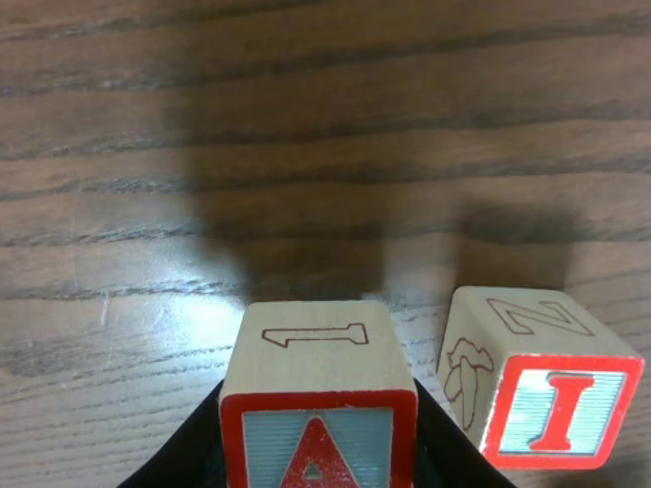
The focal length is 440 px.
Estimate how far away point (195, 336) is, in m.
0.114
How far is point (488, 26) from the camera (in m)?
0.092
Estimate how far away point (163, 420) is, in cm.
12.3
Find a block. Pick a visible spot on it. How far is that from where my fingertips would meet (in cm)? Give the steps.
Where the fingertips would meet: at (312, 400), depth: about 9.5 cm
Block: at (537, 370), depth: about 8.6 cm
Forward = object depth - fingertip depth = 8.6 - 9.5 = -0.9 cm
Right of the fingertips: about 4.4 cm
Down from the fingertips: about -0.9 cm
Total distance = sqrt(forward^2 + right^2 + down^2) = sqrt((-0.9)^2 + 4.4^2 + (-0.9)^2) = 4.6 cm
